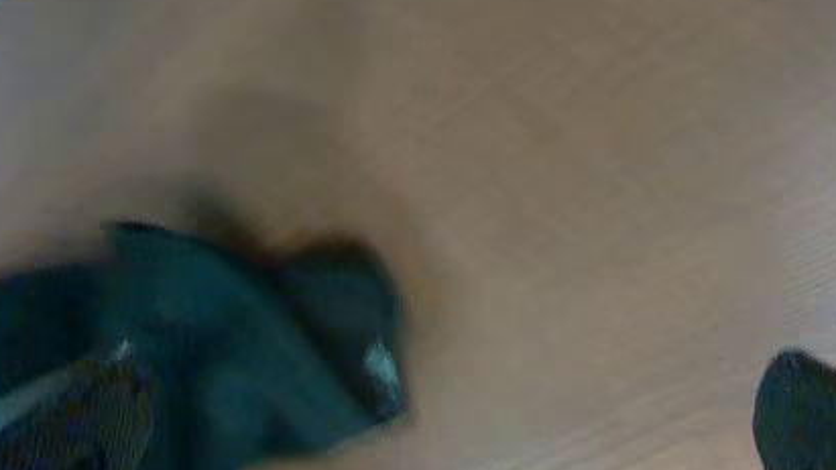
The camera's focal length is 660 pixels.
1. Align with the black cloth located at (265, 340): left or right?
For the black cloth located at (265, 340), it's left.
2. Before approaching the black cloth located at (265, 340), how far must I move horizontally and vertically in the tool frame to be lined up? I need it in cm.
Go 10.1 cm to the left and 17.3 cm down.
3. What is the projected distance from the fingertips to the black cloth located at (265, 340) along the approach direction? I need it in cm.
Around 20.2 cm to go.
